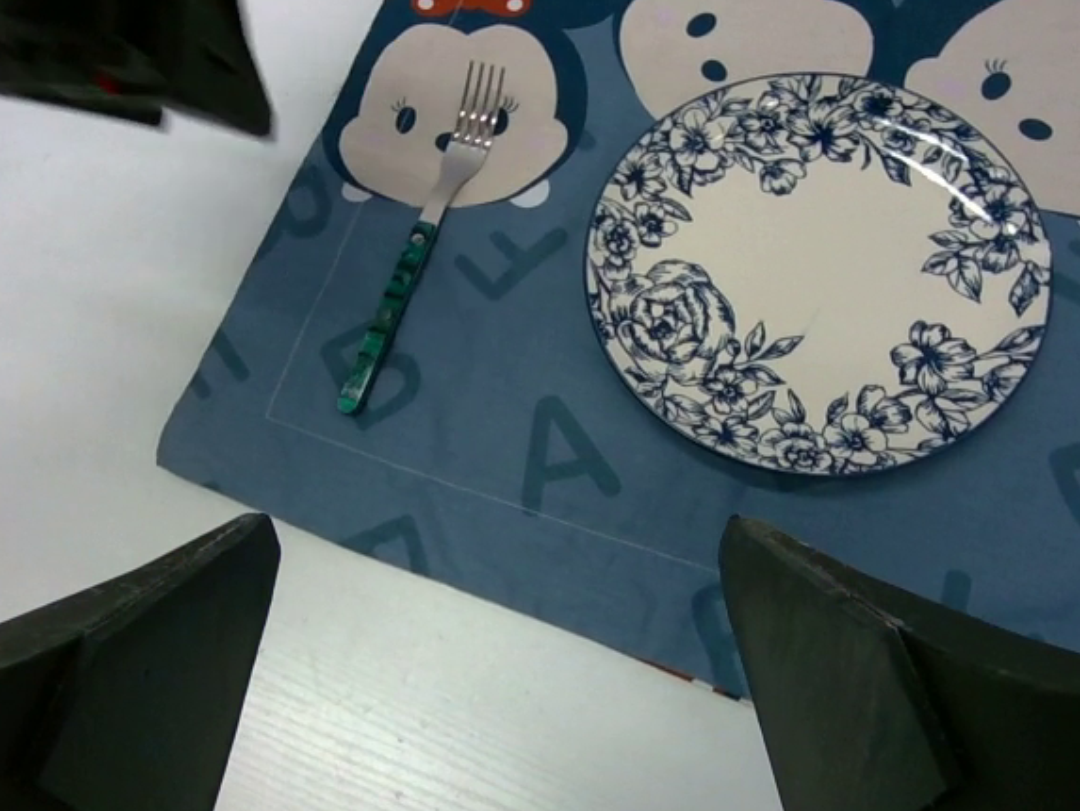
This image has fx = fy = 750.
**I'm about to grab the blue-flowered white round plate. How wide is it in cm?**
~21.4 centimeters.

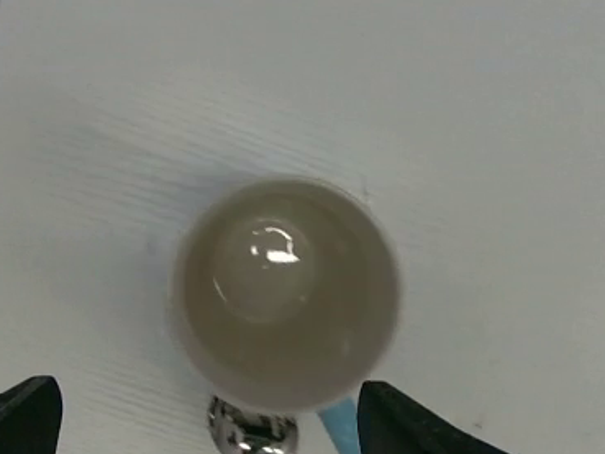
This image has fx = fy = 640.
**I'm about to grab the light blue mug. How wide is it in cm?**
~7.8 centimeters.

